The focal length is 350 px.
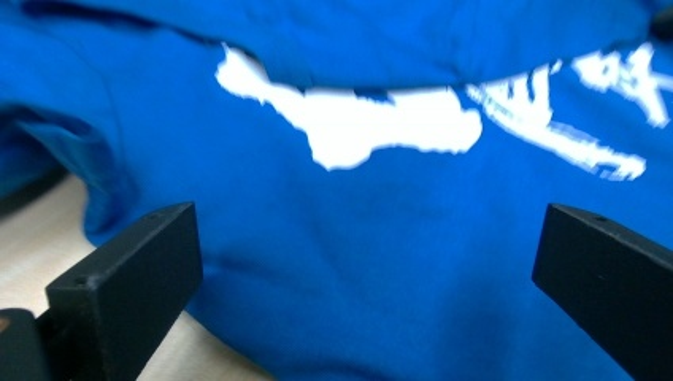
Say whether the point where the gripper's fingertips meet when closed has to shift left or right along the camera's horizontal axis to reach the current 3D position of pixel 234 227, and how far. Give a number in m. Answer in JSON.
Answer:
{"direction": "left", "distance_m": 0.043}

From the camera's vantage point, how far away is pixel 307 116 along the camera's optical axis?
140mm

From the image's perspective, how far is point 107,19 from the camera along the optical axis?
16.0 centimetres

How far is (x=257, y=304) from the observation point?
103 millimetres

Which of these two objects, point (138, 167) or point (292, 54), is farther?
point (292, 54)

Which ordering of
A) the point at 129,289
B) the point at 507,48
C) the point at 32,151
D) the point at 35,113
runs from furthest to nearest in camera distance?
the point at 507,48, the point at 32,151, the point at 35,113, the point at 129,289

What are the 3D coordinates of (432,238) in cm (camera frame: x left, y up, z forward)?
(-3.3, -1.7, 11.8)

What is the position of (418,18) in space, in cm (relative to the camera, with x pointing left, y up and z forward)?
(-4.2, 8.9, 17.8)

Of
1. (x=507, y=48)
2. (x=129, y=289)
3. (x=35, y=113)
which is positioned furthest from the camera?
(x=507, y=48)

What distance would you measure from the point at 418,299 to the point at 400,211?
3.0cm

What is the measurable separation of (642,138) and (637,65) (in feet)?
0.170

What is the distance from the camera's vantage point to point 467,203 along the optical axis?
0.127m

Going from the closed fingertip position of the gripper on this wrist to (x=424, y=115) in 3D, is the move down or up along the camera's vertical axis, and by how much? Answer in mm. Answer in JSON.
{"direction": "up", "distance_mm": 39}

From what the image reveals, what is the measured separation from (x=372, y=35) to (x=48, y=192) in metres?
0.144

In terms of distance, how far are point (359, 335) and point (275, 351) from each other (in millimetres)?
24

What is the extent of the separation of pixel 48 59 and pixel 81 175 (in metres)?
0.091

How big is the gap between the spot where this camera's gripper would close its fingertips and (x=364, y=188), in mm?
15

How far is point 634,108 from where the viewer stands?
159 mm

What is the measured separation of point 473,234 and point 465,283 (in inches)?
0.73

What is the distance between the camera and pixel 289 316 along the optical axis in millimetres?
101

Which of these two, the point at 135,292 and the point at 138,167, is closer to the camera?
the point at 135,292

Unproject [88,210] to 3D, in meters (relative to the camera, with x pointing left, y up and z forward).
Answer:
(0.074, -0.006, 0.102)

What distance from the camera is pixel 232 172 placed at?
0.405 ft

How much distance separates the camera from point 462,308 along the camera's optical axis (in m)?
0.107

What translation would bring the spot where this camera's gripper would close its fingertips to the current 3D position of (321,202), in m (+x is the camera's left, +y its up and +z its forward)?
(0.015, 0.003, 0.008)

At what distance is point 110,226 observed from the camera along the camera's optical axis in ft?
0.333

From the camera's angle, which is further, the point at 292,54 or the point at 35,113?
the point at 292,54
